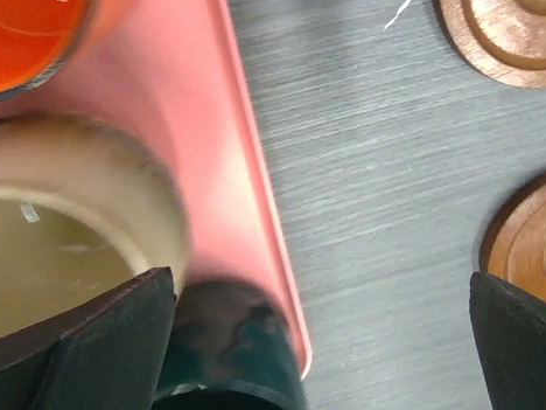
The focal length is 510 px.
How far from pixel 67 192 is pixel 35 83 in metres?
0.03

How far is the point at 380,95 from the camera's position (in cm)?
24.7

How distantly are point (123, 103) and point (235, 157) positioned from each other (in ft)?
0.18

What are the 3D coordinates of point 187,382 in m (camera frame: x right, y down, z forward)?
(-0.035, 0.073, 0.210)

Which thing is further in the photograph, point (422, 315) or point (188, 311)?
point (422, 315)

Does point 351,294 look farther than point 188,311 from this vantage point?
Yes

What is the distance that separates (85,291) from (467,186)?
7.82 inches

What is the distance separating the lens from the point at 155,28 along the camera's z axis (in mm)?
226

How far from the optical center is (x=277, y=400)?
215mm

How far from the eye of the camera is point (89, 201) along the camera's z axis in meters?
0.17

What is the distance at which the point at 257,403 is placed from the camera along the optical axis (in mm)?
290

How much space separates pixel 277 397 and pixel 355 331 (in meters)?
0.11

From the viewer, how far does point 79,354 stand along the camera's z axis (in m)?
0.10

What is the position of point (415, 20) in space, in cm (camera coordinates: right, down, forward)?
(6.8, -8.7, 23.3)

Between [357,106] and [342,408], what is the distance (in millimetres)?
208

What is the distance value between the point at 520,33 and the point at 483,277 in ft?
0.50

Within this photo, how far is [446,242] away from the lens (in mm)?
286

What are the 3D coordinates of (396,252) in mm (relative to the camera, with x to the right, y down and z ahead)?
(72, 28, 287)

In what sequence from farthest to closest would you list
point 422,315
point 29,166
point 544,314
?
point 422,315 → point 29,166 → point 544,314

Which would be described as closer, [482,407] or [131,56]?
[131,56]

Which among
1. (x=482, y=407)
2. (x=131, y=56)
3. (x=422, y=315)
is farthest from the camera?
(x=482, y=407)

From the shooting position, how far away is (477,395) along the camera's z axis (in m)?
0.34

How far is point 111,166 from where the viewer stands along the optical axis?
186 mm
